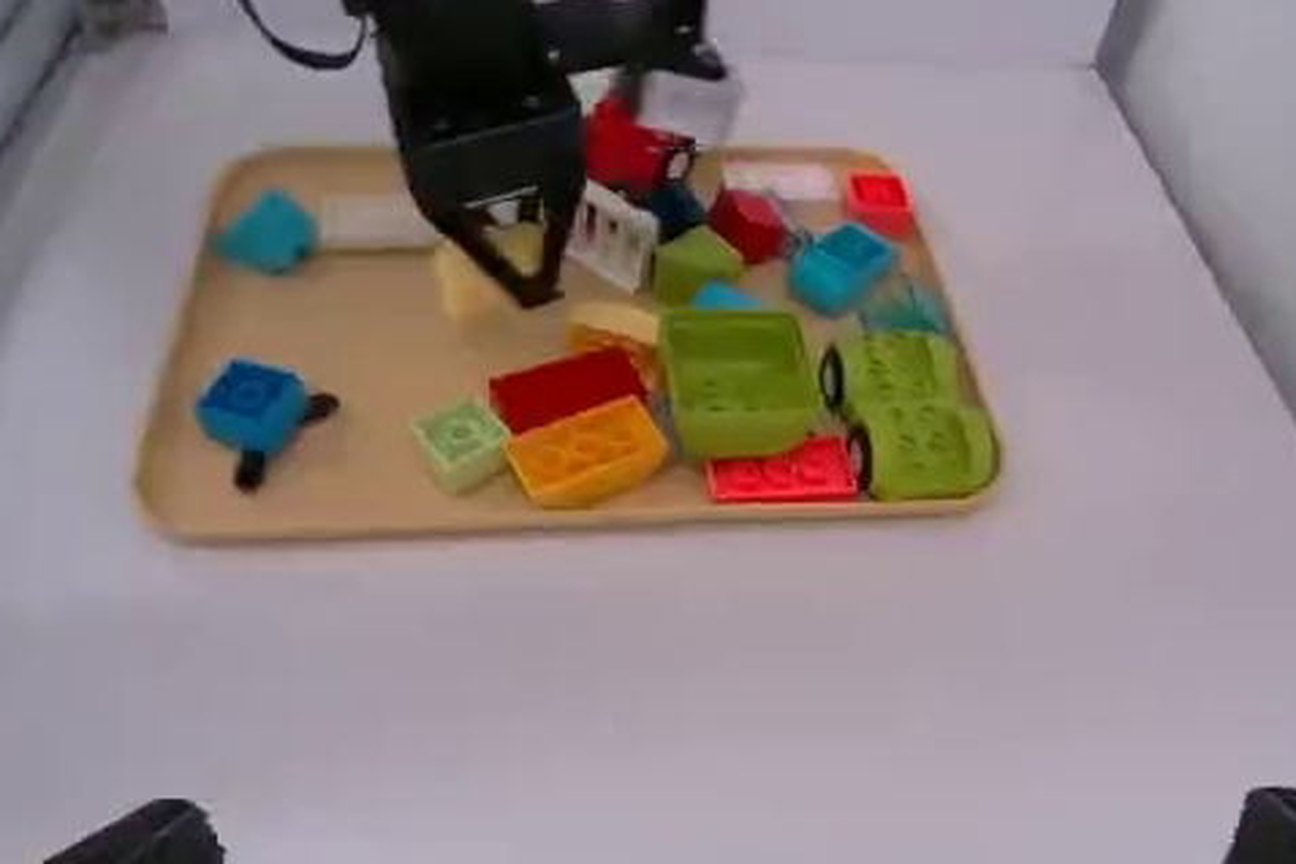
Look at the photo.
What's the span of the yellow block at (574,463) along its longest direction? 63 millimetres
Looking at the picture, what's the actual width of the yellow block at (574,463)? 38 millimetres
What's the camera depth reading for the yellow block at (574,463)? 450 millimetres
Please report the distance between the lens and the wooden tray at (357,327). 517 millimetres
